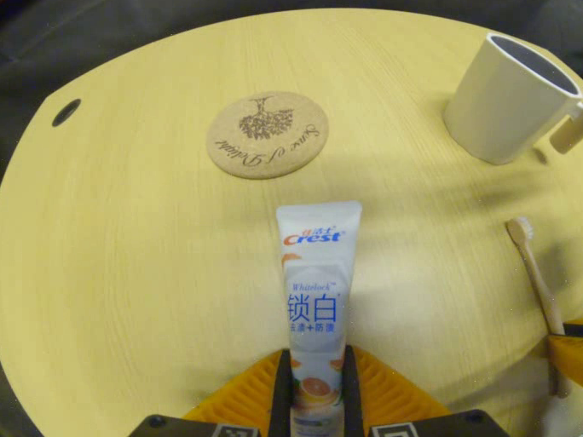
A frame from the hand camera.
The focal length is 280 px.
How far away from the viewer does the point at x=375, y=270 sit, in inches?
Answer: 6.1 inches
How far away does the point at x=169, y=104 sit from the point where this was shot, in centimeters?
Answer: 22.5 centimeters
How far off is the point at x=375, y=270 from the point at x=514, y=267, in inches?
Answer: 4.4 inches
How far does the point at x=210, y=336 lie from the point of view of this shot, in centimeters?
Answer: 15.0 centimeters
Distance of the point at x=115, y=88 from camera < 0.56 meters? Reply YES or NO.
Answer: YES
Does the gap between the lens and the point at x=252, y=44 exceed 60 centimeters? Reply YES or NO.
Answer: NO
